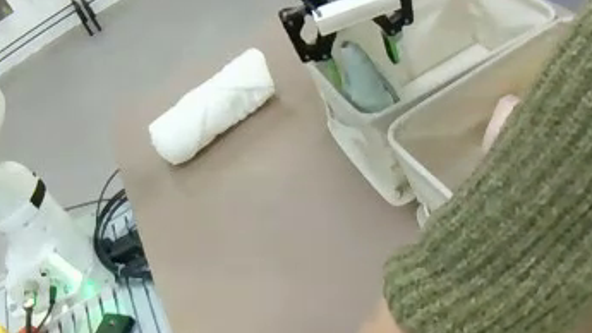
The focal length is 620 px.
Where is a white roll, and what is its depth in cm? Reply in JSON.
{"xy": [242, 86], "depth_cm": 94.8}
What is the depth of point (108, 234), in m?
1.131
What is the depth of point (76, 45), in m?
4.028
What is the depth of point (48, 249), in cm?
103.5
